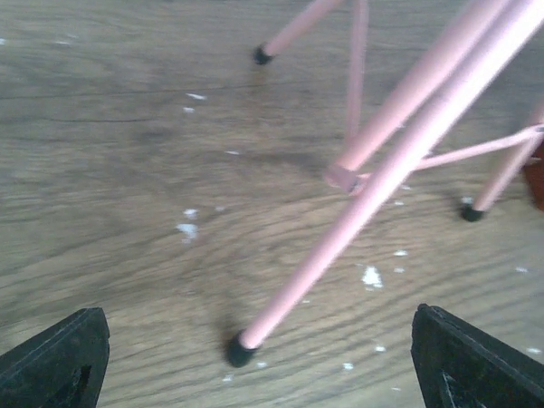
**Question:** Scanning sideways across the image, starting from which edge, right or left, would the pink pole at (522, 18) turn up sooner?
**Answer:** Right

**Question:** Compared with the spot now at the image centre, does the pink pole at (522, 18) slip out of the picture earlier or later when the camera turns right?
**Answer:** Later

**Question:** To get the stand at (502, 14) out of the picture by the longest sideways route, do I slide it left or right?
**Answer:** Left

